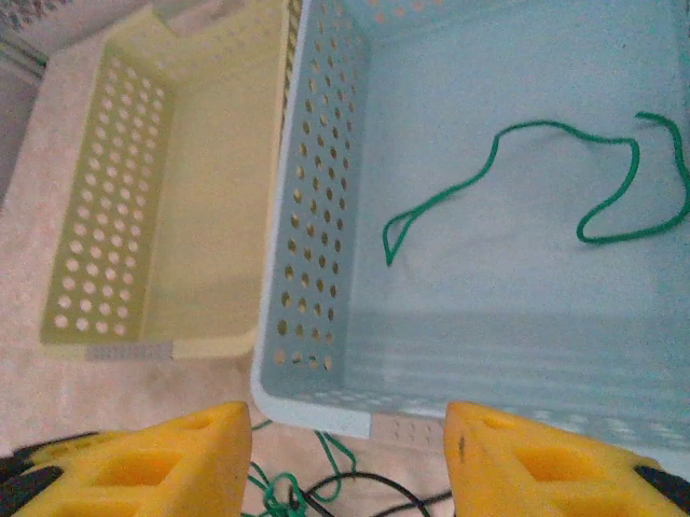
Estimate the distance between the camera and the spot at pixel [466, 201].
Roughly 10.5 in.

The blue bin at pixel [313, 404] or the spot at pixel [632, 103]: which one is nearer the camera?
Closer: the blue bin at pixel [313, 404]

I'm trying to figure out if the spot at pixel [344, 83] or the spot at pixel [4, 293] is closer to the camera. Which?
Pretty sure it's the spot at pixel [344, 83].

If I'm looking through this camera, how far away is the spot at pixel [5, 346]?
It's roughly 18.6 in from the lens.

Is the camera closer to the spot at pixel [444, 186] than to the spot at pixel [514, 341]? Answer yes or no.
No

